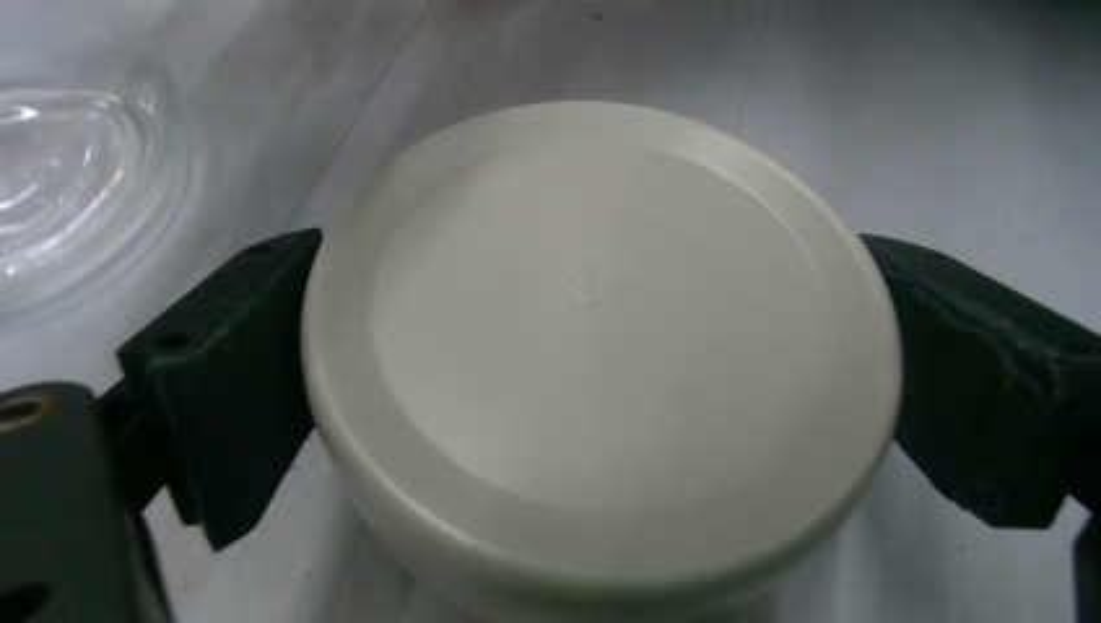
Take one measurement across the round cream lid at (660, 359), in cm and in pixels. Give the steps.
Real size ≈ 7.6 cm
Endpoints: (305, 365), (899, 355)
Apparent size = √((899 - 305)² + (365 - 355)²) = 594 px
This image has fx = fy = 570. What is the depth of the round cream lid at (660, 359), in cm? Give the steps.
Distance = focal length × real size / apparent size = 570 × 7.6 / 594 = 7.3 cm
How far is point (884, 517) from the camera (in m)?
0.103
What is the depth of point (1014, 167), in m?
0.135
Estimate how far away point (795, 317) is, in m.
0.076
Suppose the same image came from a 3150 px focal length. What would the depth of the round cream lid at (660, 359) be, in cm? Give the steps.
Distance = focal length × real size / apparent size = 3150 × 7.6 / 594 = 40.3 cm
